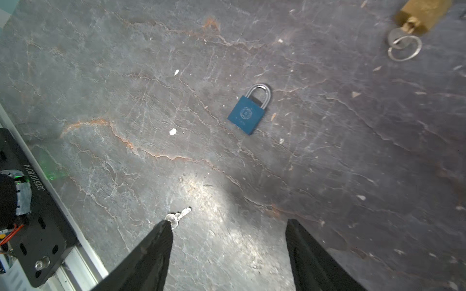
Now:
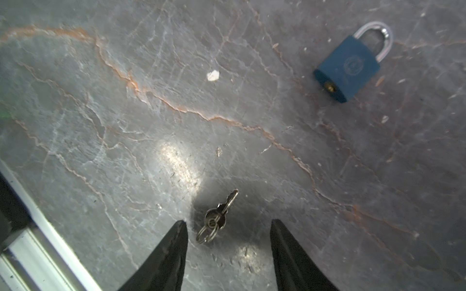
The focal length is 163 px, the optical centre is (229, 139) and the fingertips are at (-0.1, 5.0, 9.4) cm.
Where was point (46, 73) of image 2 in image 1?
[85, 146]
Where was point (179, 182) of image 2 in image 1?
[159, 203]
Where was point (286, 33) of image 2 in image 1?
[211, 99]
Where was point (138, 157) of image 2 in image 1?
[134, 189]
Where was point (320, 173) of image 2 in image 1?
[245, 184]
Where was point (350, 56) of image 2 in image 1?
[243, 108]
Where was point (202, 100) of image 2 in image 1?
[168, 148]
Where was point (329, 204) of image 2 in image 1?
[255, 206]
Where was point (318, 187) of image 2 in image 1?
[246, 194]
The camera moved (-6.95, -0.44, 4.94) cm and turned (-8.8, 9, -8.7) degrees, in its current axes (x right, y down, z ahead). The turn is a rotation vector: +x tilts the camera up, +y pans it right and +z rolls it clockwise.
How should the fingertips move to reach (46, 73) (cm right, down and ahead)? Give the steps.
Match in image 1: (85, 146)
Lens distortion: small, but non-square pixels can throw off triangulation
Depth by eye ≈ 11.4 cm
Right of the camera ≈ -12.8 cm
Down from the camera ≈ -4.3 cm
From the fingertips = (right, down, depth) - fingertips = (-12.8, -4.3, 11.4) - (-0.1, 5.0, 9.4) = (-12.7, -9.3, 2.0) cm
If I closed now, would that point be between the fingertips? no
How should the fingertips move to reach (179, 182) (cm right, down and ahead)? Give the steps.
Match in image 1: (159, 203)
Lens distortion: small
Without the rotation = (159, 203) rotated by (8.8, -9, 8.7) degrees = (123, 166)
Shift in x = 123 - 179 = -56 px
Pixels from centre = 123 - 229 = -106 px
Depth = (focal length × move right - pixels from centre × move ahead) / shift = (163 × (-6.95) - (-106) × 4.94) / (-56) = (-1132.85 - (-523.64)) / (-56) = -609.21 / (-56) = 10.9 cm
Right of the camera ≈ -3.3 cm
Down from the camera ≈ 2.7 cm
From the fingertips = (right, down, depth) - fingertips = (-3.3, 2.7, 10.9) - (-0.1, 5.0, 9.4) = (-3.2, -2.3, 1.5) cm
If I closed now, would that point be between the fingertips? no
